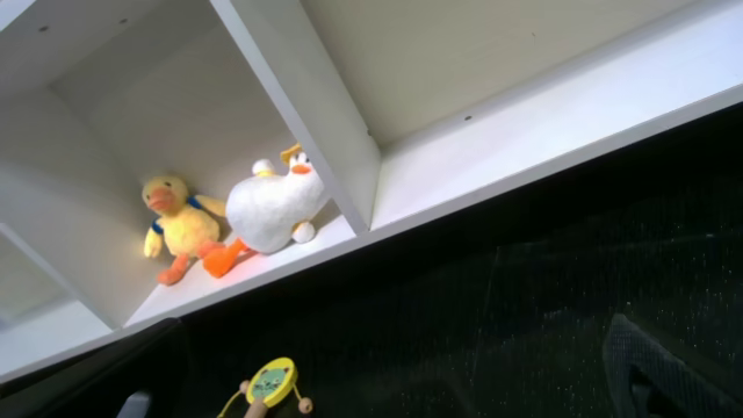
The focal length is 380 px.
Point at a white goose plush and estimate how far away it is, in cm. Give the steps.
Pixel: (274, 202)
Edges: (244, 180), (274, 251)
Size in pixels = √((274 - 244)² + (251 - 180)²) = 77 px
Real size ≈ 7.5 cm
Distance = focal length · real size / size in pixels = 380 · 7.5 / 77 = 37.0 cm
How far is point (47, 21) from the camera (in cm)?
31.7
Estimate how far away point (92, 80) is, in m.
0.448
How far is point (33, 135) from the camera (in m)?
0.411
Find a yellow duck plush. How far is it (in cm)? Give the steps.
Pixel: (184, 225)
Edges: (183, 182), (183, 274)
Size in pixels = 274 - 182 = 92 px
Real size ≈ 11.8 cm
Distance = focal length · real size / size in pixels = 380 · 11.8 / 92 = 48.7 cm
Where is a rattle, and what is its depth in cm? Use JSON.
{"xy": [272, 383], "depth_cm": 35.2}
